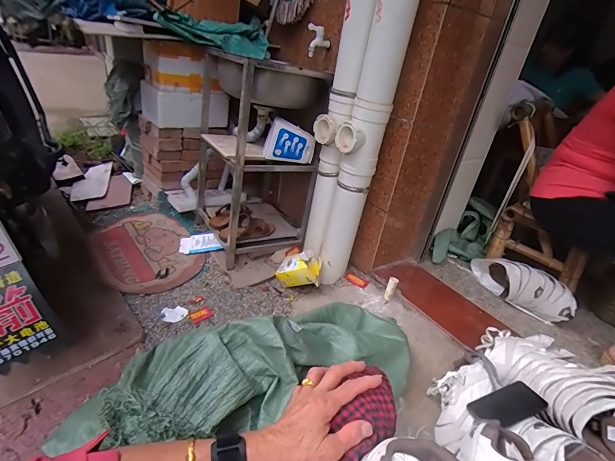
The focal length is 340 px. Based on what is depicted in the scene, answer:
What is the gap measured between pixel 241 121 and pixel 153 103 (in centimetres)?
55.4

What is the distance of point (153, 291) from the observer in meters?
1.167

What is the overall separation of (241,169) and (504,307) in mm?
1033

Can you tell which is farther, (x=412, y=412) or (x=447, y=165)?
(x=447, y=165)

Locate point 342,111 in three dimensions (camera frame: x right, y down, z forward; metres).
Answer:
(0.110, -0.368, 1.066)

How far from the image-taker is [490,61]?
104.2cm

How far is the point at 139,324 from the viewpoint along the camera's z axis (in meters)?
1.035

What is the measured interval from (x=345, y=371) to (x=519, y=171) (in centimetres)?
112.3

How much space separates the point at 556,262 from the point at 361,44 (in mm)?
993

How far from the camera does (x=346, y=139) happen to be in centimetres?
103.7

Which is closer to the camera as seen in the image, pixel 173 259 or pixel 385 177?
pixel 385 177

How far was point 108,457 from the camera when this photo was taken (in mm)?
329

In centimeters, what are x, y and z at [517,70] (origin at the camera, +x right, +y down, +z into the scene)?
(72.6, -55.2, 118.9)

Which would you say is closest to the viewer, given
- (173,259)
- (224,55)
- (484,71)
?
(484,71)

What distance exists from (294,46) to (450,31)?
687mm

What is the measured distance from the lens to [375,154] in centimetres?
107.1

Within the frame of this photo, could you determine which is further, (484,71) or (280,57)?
(280,57)

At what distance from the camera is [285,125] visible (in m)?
1.195

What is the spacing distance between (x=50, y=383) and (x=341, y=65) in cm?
117.3

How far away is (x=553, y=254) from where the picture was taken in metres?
1.209

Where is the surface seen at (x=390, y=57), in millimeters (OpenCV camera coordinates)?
(229, -475, 948)

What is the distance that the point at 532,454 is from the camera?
0.639m

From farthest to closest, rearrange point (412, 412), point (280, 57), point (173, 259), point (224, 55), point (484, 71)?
point (280, 57), point (173, 259), point (224, 55), point (484, 71), point (412, 412)
